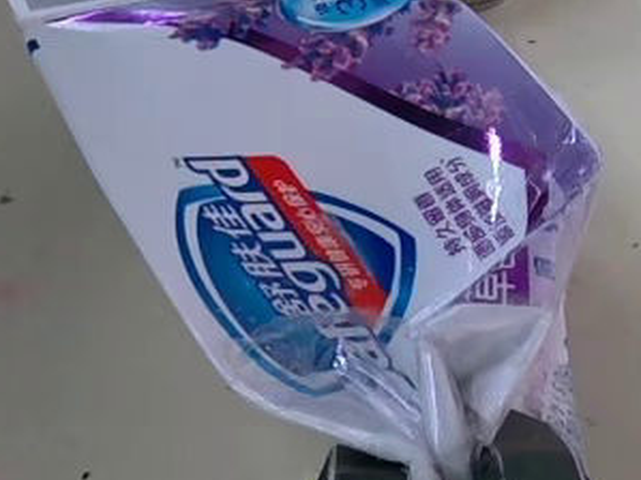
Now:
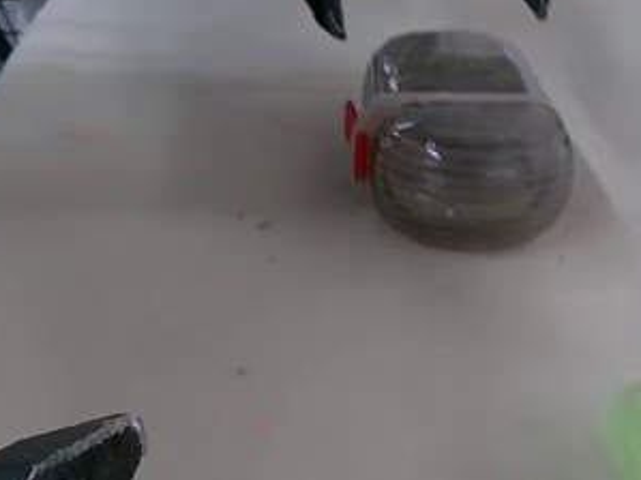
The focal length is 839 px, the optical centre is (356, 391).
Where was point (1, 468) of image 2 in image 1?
on the gripper
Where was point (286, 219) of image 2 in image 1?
out of view
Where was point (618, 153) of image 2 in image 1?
out of view
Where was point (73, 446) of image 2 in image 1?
on the gripper
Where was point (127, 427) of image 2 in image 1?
on the gripper
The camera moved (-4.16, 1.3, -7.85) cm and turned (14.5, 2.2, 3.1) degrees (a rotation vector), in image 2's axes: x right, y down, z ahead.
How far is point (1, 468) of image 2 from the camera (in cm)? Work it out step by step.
Match in image 1: it moves with the camera, so can't triangulate
Depth by eye: about 7.2 cm
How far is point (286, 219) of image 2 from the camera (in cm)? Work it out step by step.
Match in image 1: out of view, so can't triangulate
Depth by eye: about 30.4 cm
